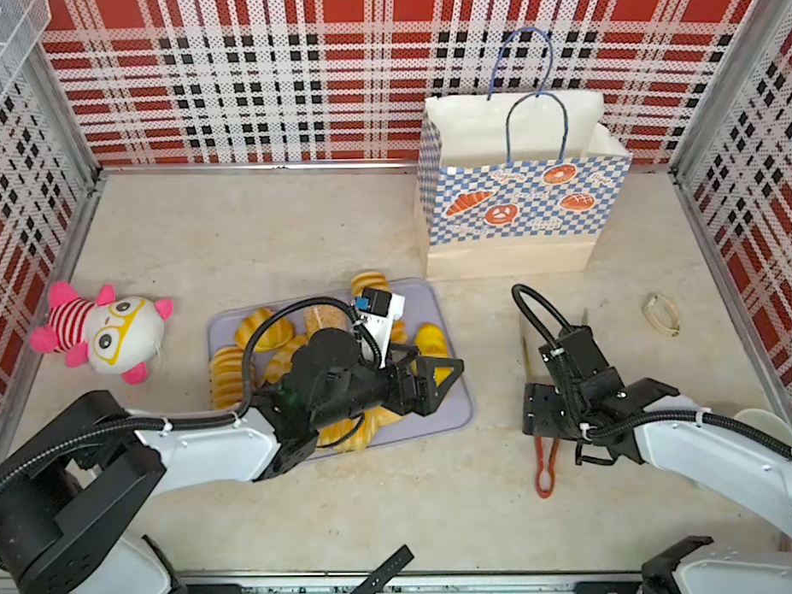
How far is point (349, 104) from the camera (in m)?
1.19
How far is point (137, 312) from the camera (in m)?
0.94
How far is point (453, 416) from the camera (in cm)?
90.5
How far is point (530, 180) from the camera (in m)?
0.90
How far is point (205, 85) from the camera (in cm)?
113.4
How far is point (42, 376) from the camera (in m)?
0.96
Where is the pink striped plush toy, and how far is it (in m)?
(109, 332), 0.917 m
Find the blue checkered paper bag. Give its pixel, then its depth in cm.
(518, 175), 88.8 cm
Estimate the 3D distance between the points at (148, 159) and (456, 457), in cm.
83.1
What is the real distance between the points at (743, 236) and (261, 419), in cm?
90.3
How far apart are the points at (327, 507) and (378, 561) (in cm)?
9.3
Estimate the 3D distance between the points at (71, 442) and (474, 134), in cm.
69.2
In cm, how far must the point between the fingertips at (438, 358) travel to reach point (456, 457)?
16.3
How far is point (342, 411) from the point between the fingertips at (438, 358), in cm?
16.6
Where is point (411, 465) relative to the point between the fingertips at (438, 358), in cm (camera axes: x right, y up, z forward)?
-3.2, -15.9, 5.0
